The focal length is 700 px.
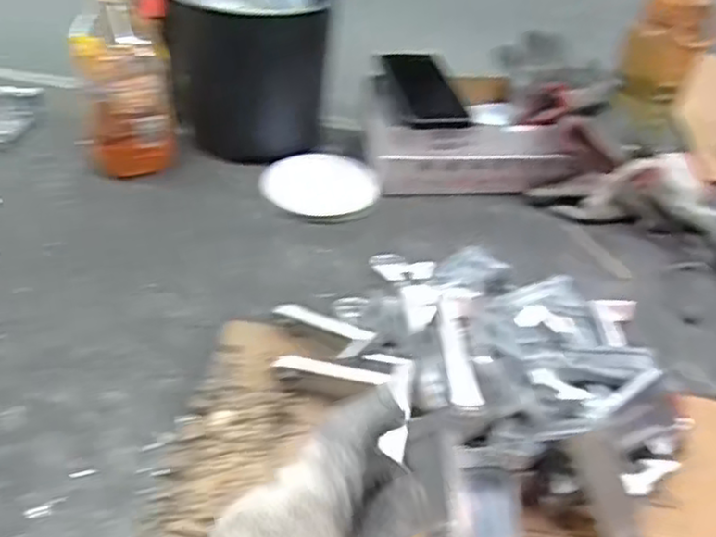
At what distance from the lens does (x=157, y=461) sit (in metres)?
0.483

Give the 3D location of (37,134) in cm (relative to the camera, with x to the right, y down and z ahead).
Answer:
(-37.1, -15.5, 80.6)

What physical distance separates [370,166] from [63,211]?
0.328 metres

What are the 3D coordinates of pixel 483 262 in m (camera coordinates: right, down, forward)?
(0.116, -0.006, 0.646)

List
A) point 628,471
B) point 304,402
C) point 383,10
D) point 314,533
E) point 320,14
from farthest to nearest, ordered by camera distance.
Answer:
point 383,10
point 320,14
point 304,402
point 628,471
point 314,533

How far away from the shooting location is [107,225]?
0.715 metres

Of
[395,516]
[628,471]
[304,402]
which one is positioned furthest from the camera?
[304,402]

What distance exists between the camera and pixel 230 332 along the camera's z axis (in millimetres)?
580

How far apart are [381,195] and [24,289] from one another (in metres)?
0.362

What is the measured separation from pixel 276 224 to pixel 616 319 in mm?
337

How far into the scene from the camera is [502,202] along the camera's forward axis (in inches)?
30.49

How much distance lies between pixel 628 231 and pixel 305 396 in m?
0.406

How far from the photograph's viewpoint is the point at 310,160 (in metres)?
0.782

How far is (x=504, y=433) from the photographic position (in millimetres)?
462

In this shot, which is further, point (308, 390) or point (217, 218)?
point (217, 218)

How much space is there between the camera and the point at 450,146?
2.384 ft

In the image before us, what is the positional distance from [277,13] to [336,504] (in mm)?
609

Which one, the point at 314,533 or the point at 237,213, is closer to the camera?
the point at 314,533

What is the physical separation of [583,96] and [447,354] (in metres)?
0.413

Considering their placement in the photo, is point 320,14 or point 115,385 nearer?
point 115,385

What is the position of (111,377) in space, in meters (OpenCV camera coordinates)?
(-0.192, 0.085, 0.543)

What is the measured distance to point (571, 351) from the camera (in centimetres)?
53.3

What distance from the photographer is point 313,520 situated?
0.277 meters
